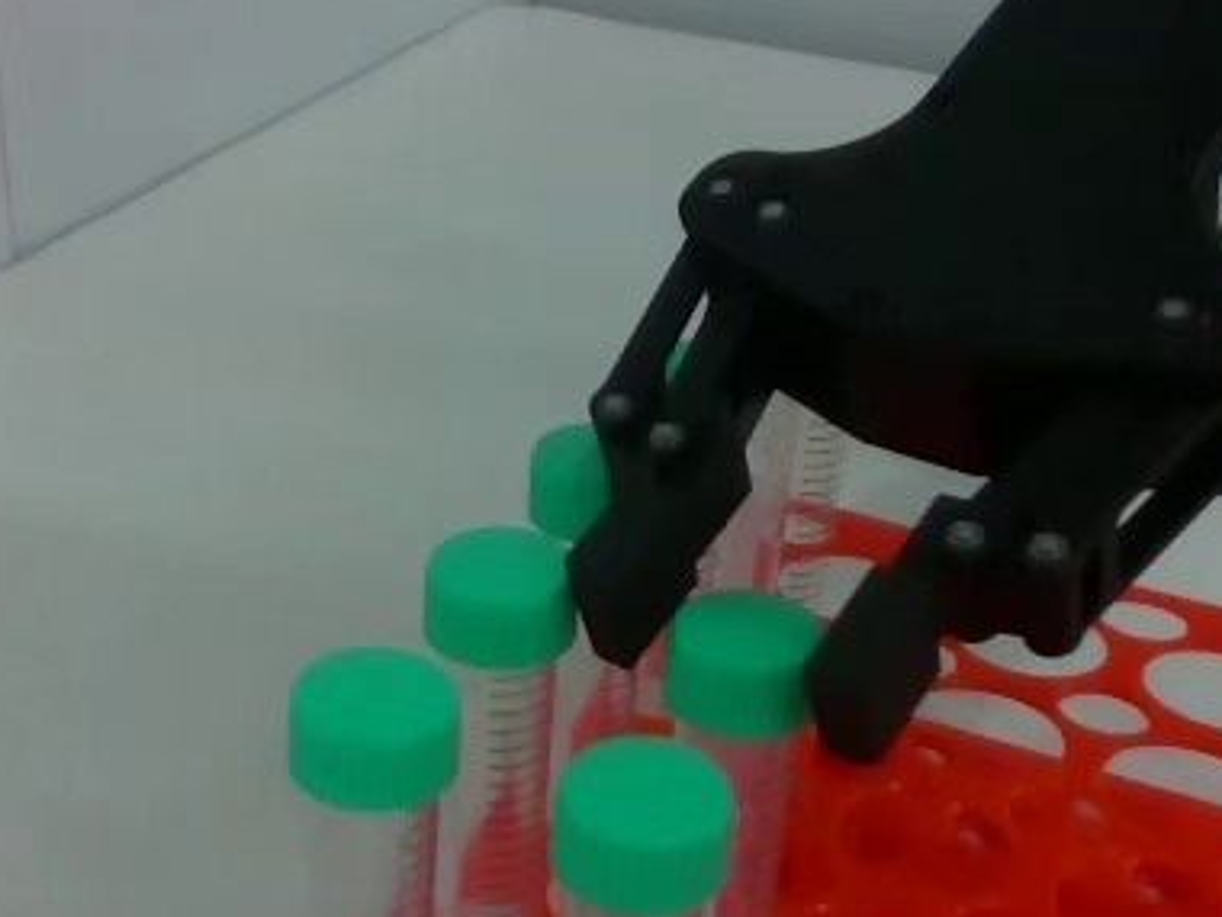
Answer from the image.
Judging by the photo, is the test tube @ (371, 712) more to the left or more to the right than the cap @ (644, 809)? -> left
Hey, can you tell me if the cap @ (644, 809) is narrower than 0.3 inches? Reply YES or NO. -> NO.
